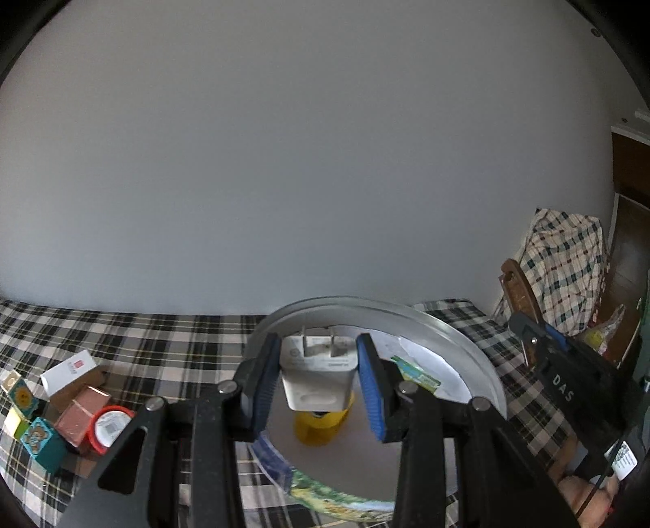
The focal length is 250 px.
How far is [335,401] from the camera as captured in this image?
0.384 ft

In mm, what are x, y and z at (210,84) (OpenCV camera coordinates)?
(-137, -248, 225)

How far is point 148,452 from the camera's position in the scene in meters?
0.042

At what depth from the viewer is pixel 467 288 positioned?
51.9 centimetres

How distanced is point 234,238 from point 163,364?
189 millimetres

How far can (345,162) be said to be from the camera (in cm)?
32.2

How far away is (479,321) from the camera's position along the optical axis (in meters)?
0.451

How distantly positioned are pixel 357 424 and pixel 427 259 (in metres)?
0.338

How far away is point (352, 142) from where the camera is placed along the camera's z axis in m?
0.311

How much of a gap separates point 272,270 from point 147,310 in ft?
0.688

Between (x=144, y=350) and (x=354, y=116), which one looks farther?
(x=354, y=116)

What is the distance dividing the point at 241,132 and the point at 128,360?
31.7cm

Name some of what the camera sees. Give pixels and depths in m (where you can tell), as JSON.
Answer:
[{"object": "red-rimmed lid", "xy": [110, 428]}, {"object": "white plug adapter", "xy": [317, 378], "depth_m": 0.112}, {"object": "white box", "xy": [68, 371]}, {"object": "copper box", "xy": [82, 414]}, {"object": "yellow toy", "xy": [320, 428], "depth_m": 0.173}, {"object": "plaid cloth", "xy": [163, 341], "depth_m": 0.272}]

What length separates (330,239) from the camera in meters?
0.365

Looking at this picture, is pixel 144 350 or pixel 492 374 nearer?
pixel 492 374

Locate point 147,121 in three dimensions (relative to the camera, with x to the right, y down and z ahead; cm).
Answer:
(-22.3, -20.4, 21.9)

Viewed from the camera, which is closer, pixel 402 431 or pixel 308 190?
pixel 402 431

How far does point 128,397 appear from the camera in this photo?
18.0cm
